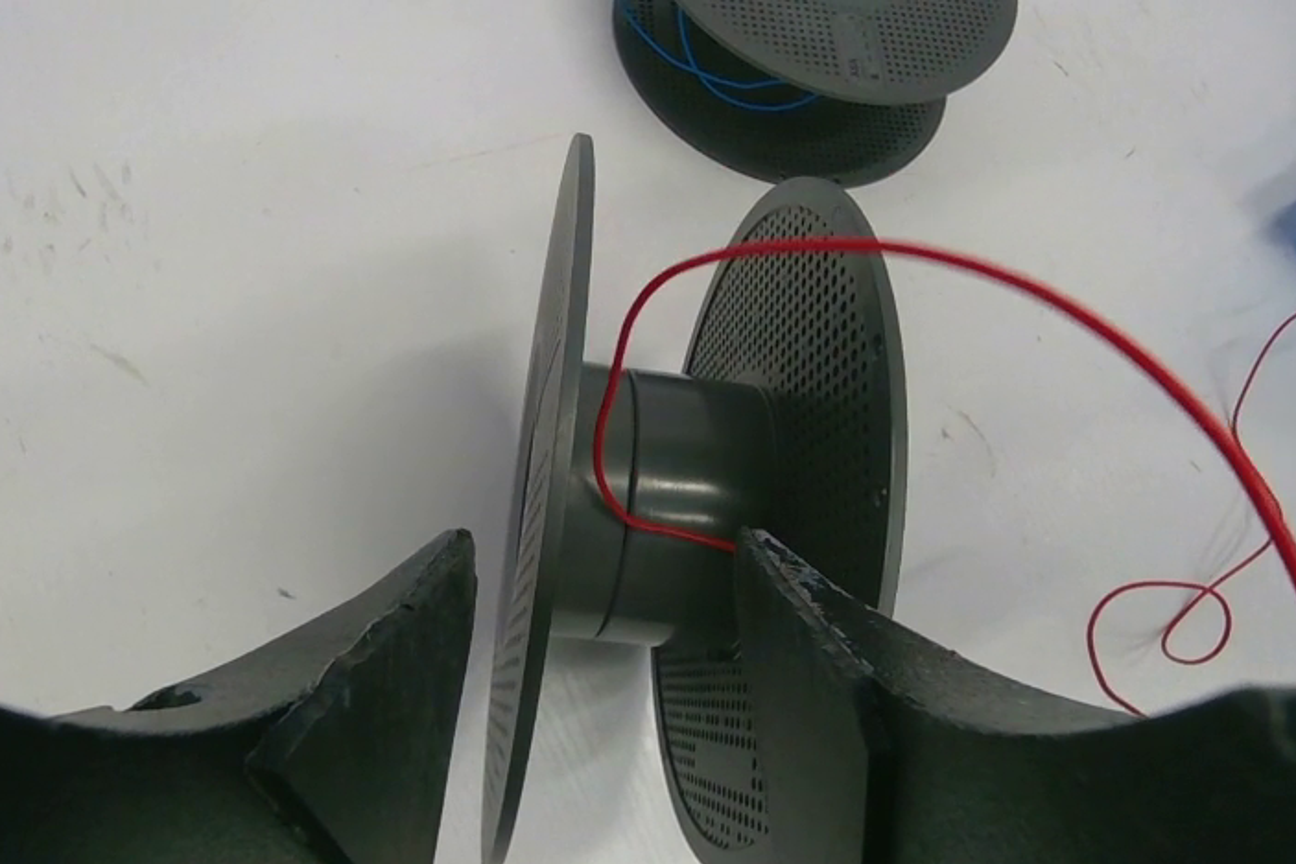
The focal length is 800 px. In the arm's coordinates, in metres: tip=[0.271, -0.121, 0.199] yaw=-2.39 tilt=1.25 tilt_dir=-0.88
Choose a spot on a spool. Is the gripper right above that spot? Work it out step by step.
Spool: at (756, 441)
Going straight down, the gripper lands at: (571, 605)
Gap right in the picture: about 0.046 m
Gap up in the picture: about 0.042 m
Picture right, in the arm's axes = (cos(yaw), sin(yaw)) = (cos(-2.39), sin(-2.39)) = (-0.731, -0.683)
Picture up, in the arm's axes = (-sin(yaw), cos(yaw)) = (0.683, -0.731)
Move = gap right * picture right + gap up * picture up = 0.046 * (-0.731, -0.683) + 0.042 * (0.683, -0.731) = (-0.005, -0.062) m
New position = tip + move = (0.271, -0.121) + (-0.005, -0.062) = (0.266, -0.183) m
Distance to move = sqrt((-0.005)^2 + (-0.062)^2) = 0.062 m
Lined up (within 0.02 m)? 0.062 >= 0.02, so no
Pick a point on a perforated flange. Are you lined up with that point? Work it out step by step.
Perforated flange: at (795, 330)
Going straight down, the gripper lands at: (571, 605)
Gap right in the picture: about 0.052 m
Gap up in the picture: about 0.068 m
Picture right, in the arm's axes = (cos(yaw), sin(yaw)) = (cos(-2.39), sin(-2.39)) = (-0.731, -0.683)
Picture up, in the arm's axes = (-sin(yaw), cos(yaw)) = (0.683, -0.731)
Move = gap right * picture right + gap up * picture up = 0.052 * (-0.731, -0.683) + 0.068 * (0.683, -0.731) = (0.008, -0.085) m
New position = tip + move = (0.271, -0.121) + (0.008, -0.085) = (0.279, -0.206) m
Distance to move = sqrt(0.008^2 + (-0.085)^2) = 0.085 m
Lined up (within 0.02 m)? 0.085 >= 0.02, so no
